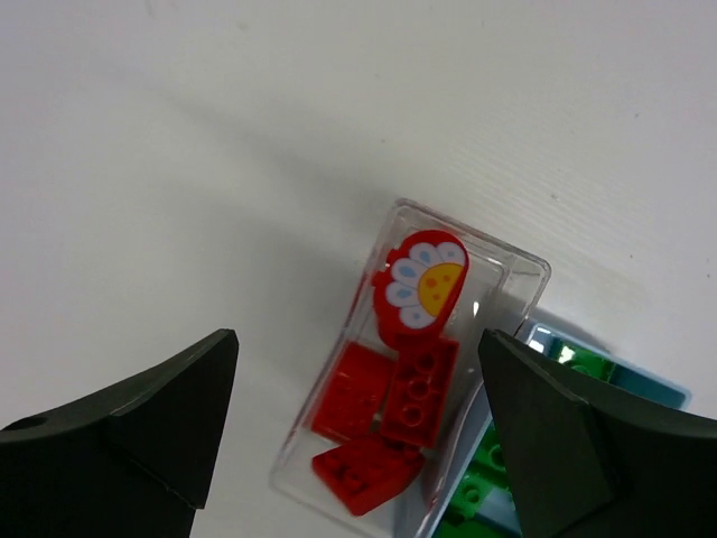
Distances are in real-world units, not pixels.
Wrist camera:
The distance from the spot at pixel (x=416, y=256) to the spot at pixel (x=260, y=332) is 12.0 cm.
The camera sees the blue bin near (x=640, y=381) at a depth of 21.2 cm.
A string stretched from the blue bin near (x=640, y=381) to the spot at pixel (x=210, y=324) would measure 25.0 cm.
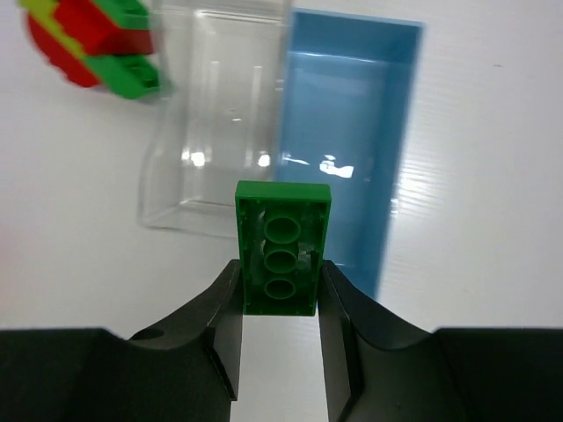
The distance from the green brick near (x=281, y=248) to the light blue container near (x=352, y=132) is 16.5 cm.
The camera sees the green brick near (x=281, y=248) at a depth of 12.4 cm.
A string stretched from the spot at pixel (x=259, y=146) to the spot at pixel (x=50, y=175) would measure 17.2 cm.
